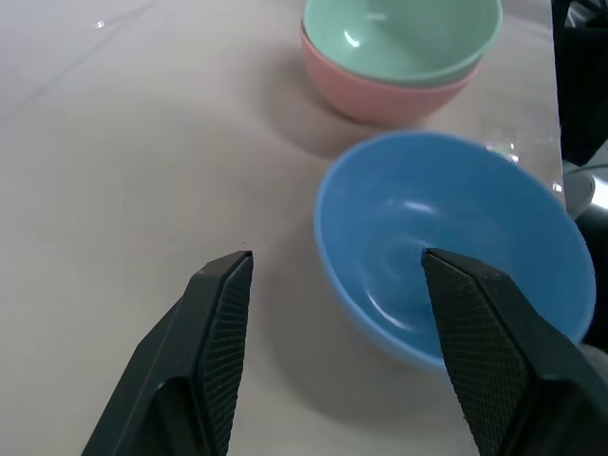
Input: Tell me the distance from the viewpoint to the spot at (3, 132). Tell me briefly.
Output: Roughly 25.1 cm from the viewpoint.
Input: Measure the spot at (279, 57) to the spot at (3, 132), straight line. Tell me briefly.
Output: ~21.0 cm
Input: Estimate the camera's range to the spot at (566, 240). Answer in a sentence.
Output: It's 17.9 cm away.
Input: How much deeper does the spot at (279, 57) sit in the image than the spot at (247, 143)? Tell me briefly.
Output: 5.3 cm more distance.
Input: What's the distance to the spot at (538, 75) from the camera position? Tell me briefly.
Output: 34.3 cm from the camera.
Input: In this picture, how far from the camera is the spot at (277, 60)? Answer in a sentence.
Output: It's roughly 31.3 cm from the lens.
